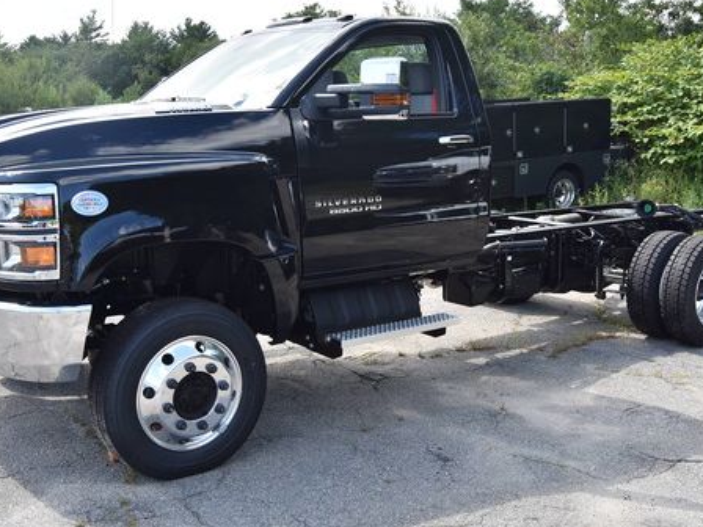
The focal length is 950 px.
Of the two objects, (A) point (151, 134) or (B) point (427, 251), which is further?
(B) point (427, 251)

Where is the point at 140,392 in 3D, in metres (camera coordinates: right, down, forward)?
(-0.99, 0.61, 4.45)

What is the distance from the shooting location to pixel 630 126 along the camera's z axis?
51.3 ft

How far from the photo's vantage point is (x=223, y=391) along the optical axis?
15.4 feet

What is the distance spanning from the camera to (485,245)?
637 centimetres

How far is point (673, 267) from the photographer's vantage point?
23.0ft

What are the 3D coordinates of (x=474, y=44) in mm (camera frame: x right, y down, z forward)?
(3747, -6668, 29108)

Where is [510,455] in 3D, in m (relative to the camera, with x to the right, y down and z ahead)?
(0.81, 0.98, 4.92)

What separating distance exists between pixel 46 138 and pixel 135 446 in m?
1.50

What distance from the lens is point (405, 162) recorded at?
550cm

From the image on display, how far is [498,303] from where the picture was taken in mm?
8745

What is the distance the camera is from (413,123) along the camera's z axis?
5.56m

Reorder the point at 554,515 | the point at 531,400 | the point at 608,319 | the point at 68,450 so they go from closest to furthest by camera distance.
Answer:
1. the point at 554,515
2. the point at 68,450
3. the point at 531,400
4. the point at 608,319

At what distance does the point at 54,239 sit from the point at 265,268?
3.69 ft

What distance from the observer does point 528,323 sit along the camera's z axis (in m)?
8.00

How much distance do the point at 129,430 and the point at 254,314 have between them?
113 cm

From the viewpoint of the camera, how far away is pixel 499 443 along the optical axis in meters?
5.11

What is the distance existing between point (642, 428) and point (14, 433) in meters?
3.46

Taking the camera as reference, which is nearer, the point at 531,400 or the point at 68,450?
the point at 68,450

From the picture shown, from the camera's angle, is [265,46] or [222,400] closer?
[222,400]

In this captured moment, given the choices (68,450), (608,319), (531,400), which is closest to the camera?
(68,450)

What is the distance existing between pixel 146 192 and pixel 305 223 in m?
0.97

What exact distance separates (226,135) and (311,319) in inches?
45.7
